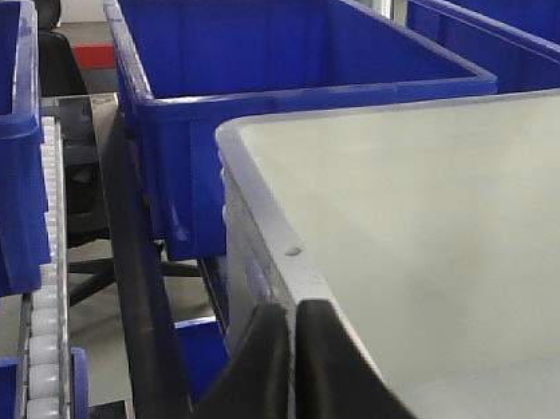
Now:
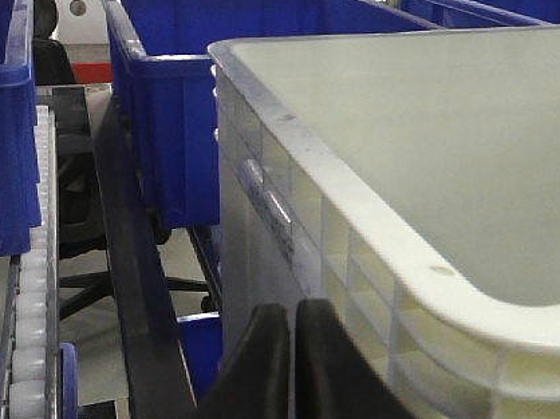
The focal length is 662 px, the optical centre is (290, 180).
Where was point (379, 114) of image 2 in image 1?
[385, 184]
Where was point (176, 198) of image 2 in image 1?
[183, 231]
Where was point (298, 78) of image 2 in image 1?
[304, 153]
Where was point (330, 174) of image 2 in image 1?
hidden
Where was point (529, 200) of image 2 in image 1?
[533, 257]
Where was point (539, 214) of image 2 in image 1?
[542, 270]
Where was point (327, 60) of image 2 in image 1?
[333, 135]
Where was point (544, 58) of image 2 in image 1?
[550, 121]
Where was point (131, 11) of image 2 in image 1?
[136, 18]
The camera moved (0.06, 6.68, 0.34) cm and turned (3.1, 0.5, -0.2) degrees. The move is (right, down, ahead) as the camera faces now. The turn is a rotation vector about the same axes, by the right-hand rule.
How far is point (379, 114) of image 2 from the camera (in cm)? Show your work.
Same point in image 1: (385, 184)
Lens distortion: small
Without the rotation = (385, 184) rotated by (-3.1, -0.5, 0.2) degrees = (379, 220)
Disparity in y = 220 − 114 = 106 px
Pixels from centre = 220 − 180 = 40 px
Depth = (focal length × move down − pixels from centre × move ahead) / disparity = (662 × 6.68 − 40 × 0.34) / 106 = (4422.16 − 13.6) / 106 = 4408.56 / 106 = 41.6 cm
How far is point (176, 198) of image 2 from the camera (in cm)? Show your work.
Same point in image 1: (183, 231)
Lens distortion: small
Without the rotation = (183, 231) rotated by (-3.1, -0.5, 0.2) degrees = (176, 267)
Disparity in y = 267 − 198 = 69 px
Pixels from centre = 267 − 180 = 87 px
Depth = (focal length × move down − pixels from centre × move ahead) / disparity = (662 × 6.68 − 87 × 0.34) / 69 = (4422.16 − 29.58) / 69 = 4392.58 / 69 = 63.7 cm
